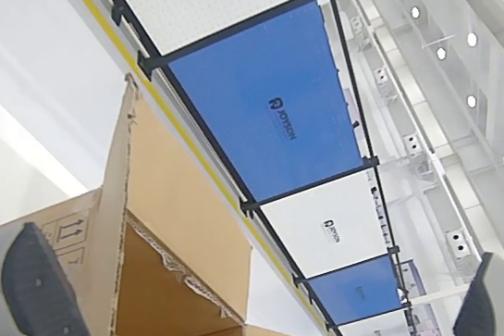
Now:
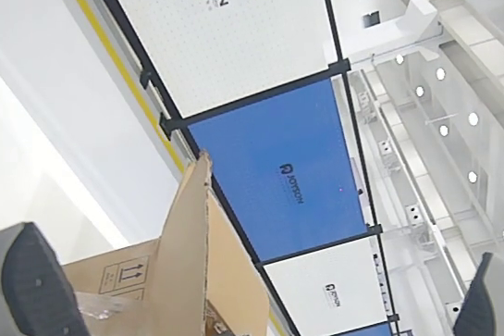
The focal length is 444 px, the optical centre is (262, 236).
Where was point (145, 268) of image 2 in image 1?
[86, 224]
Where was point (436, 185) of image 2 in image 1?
[434, 112]
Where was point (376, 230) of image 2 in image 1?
[373, 163]
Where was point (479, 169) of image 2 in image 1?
[478, 93]
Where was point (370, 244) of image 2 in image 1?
[367, 178]
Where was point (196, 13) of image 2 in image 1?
out of view
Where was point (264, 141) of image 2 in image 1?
[251, 75]
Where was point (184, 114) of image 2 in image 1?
[163, 51]
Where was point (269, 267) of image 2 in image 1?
[266, 207]
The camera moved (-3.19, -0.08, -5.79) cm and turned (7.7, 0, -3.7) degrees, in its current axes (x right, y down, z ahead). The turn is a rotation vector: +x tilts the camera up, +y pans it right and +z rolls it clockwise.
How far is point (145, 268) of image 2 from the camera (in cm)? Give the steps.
In image 1: (86, 224)
Lens distortion: small
Corrected for the turn = (86, 224) rotated by (-7.7, 0, 3.7) degrees = (85, 272)
Shift in x = 85 - 145 = -60 px
Pixels from centre = 85 - 262 = -177 px
Depth = (focal length * move right - pixels from centre * move ahead) / shift = (444 * (-3.19) - (-177) * (-5.79)) / (-60) = (-1416.36 - 1024.83) / (-60) = -2441.19 / (-60) = 40.7 cm
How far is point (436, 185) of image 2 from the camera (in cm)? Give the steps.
In image 1: (434, 112)
Lens distortion: small
Corrected for the turn = (434, 112) rotated by (-7.7, 0, 3.7) degrees = (435, 185)
Shift in x = 435 - 436 = -1 px, too small to triangulate
Depth ≈ 710.5 cm
